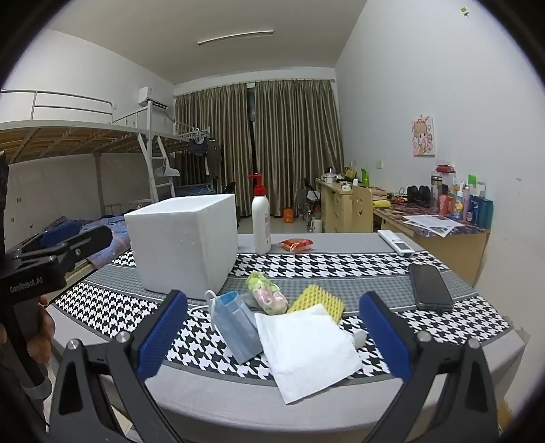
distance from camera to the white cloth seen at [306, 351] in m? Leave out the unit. 0.205
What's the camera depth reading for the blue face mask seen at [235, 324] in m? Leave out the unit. 0.212
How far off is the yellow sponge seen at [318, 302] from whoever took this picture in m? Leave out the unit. 0.294
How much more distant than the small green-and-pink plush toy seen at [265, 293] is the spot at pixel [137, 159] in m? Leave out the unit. 2.495
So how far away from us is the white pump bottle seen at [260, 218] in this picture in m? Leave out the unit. 0.506
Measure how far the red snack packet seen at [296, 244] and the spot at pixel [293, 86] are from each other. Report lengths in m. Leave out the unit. 4.046
